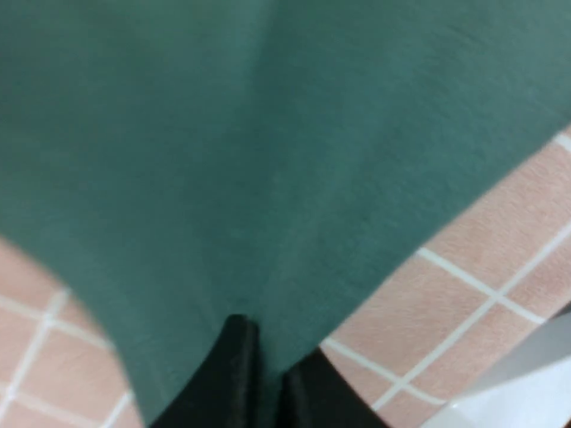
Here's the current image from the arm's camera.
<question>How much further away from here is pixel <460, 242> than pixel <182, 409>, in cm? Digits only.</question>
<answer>10</answer>
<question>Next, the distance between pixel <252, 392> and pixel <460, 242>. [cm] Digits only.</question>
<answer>11</answer>
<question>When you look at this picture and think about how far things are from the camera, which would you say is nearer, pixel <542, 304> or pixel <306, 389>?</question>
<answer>pixel <306, 389></answer>
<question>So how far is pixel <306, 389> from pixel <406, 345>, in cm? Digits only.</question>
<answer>13</answer>
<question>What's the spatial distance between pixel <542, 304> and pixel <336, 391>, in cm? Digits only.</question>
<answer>14</answer>
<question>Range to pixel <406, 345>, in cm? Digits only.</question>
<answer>21</answer>
